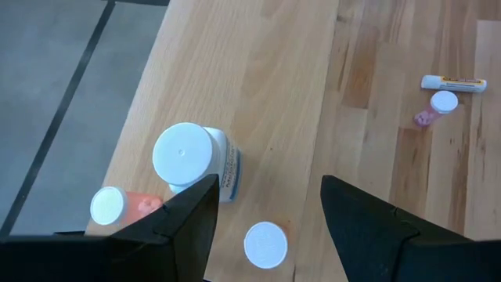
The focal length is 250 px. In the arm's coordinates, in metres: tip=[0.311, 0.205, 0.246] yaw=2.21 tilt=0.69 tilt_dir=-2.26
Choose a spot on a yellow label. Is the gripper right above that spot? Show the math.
Yellow label: pixel (446, 79)
Spot straight below the gripper: (291, 206)
Error right in the image ≈ 0.216 m
Error up in the image ≈ 0.178 m
Image right, in the arm's axes = (cos(yaw), sin(yaw)) = (cos(2.21), sin(2.21)) = (-0.597, 0.803)
Image up, in the arm's axes = (-sin(yaw), cos(yaw)) = (-0.803, -0.597)
Move = error right × image right + error up × image up = 0.216 × (-0.597, 0.803) + 0.178 × (-0.803, -0.597) = (-0.272, 0.067) m
Target = tip + move = (0.311, 0.205) + (-0.272, 0.067) = (0.039, 0.272) m
Length of the move = √((-0.272)² + 0.067²) = 0.280 m
Lined up (within 0.02 m)? 0.280 ≥ 0.02, so no
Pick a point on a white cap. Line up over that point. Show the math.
White cap: pixel (264, 241)
Spot straight below the gripper: (291, 206)
Error right in the image ≈ -0.013 m
Error up in the image ≈ -0.024 m
Image right, in the arm's axes = (cos(yaw), sin(yaw)) = (cos(2.21), sin(2.21)) = (-0.597, 0.803)
Image up, in the arm's axes = (-sin(yaw), cos(yaw)) = (-0.803, -0.597)
Move = error right × image right + error up × image up = -0.013 × (-0.597, 0.803) + (-0.024) × (-0.803, -0.597) = (0.027, 0.004) m
Target = tip + move = (0.311, 0.205) + (0.027, 0.004) = (0.338, 0.209) m
Length of the move = √(0.027² + 0.004²) = 0.027 m
Lined up to begin with (within 0.02 m)? 0.027 ≥ 0.02, so no
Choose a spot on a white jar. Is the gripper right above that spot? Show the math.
White jar: pixel (196, 153)
Spot straight below the gripper: (291, 206)
Error right in the image ≈ -0.050 m
Error up in the image ≈ 0.026 m
Image right, in the arm's axes = (cos(yaw), sin(yaw)) = (cos(2.21), sin(2.21)) = (-0.597, 0.803)
Image up, in the arm's axes = (-sin(yaw), cos(yaw)) = (-0.803, -0.597)
Move = error right × image right + error up × image up = -0.050 × (-0.597, 0.803) + 0.026 × (-0.803, -0.597) = (0.009, -0.056) m
Target = tip + move = (0.311, 0.205) + (0.009, -0.056) = (0.320, 0.149) m
Length of the move = √(0.009² + (-0.056)²) = 0.057 m
Lined up (within 0.02 m)? 0.057 ≥ 0.02, so no
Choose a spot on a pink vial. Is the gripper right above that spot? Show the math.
Pink vial: pixel (444, 102)
Spot straight below the gripper: (291, 206)
Error right in the image ≈ 0.181 m
Error up in the image ≈ 0.123 m
Image right, in the arm's axes = (cos(yaw), sin(yaw)) = (cos(2.21), sin(2.21)) = (-0.597, 0.803)
Image up, in the arm's axes = (-sin(yaw), cos(yaw)) = (-0.803, -0.597)
Move = error right × image right + error up × image up = 0.181 × (-0.597, 0.803) + 0.123 × (-0.803, -0.597) = (-0.207, 0.072) m
Target = tip + move = (0.311, 0.205) + (-0.207, 0.072) = (0.104, 0.277) m
Length of the move = √((-0.207)² + 0.072²) = 0.219 m
Lined up (within 0.02 m)? 0.219 ≥ 0.02, so no
